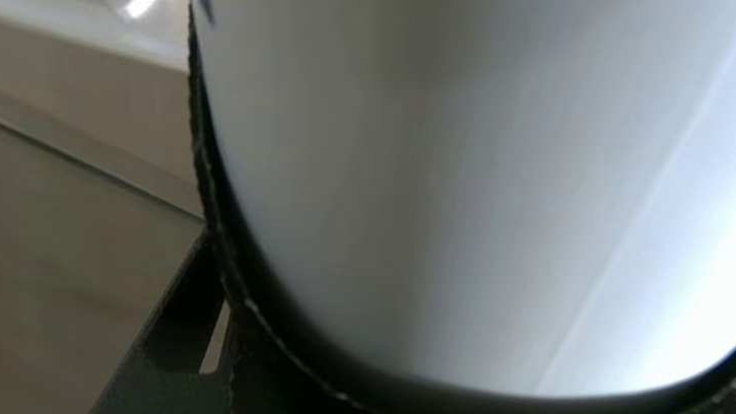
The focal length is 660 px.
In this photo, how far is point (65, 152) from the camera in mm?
737

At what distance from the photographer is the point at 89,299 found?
0.88 m

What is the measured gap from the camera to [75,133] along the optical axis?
742mm

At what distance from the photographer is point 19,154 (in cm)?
76.9

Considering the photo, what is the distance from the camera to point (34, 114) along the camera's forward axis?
74.7 cm

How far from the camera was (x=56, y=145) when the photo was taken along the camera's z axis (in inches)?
29.00

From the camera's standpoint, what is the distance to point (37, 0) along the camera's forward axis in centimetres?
28.6

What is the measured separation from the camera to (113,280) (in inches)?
33.00

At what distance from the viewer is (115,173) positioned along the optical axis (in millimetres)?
736
